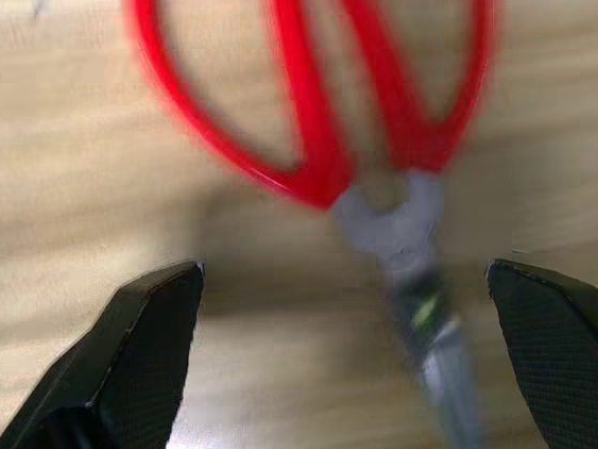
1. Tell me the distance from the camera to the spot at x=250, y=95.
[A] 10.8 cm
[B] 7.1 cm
A
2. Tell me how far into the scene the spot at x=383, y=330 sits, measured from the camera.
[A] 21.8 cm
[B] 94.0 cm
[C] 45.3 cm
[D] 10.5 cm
D
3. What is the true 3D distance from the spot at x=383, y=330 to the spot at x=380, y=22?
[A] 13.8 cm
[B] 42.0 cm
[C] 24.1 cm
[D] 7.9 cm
D
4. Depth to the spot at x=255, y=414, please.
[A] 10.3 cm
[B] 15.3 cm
A
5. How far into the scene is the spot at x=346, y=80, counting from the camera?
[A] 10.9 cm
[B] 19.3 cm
A
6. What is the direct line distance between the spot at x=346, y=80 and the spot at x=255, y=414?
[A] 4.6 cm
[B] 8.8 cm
B
